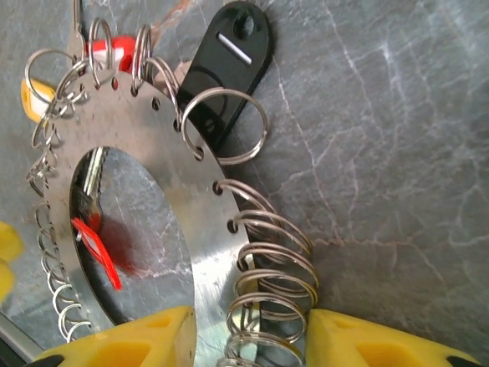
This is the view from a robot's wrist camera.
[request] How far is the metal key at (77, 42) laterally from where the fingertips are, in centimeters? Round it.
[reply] left by 8
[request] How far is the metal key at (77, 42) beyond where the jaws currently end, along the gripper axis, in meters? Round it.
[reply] 0.09
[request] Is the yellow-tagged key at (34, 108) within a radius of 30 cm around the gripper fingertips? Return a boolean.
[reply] True
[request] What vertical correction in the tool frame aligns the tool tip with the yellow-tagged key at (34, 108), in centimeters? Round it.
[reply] up by 4
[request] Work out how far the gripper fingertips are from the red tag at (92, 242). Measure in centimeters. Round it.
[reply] 9
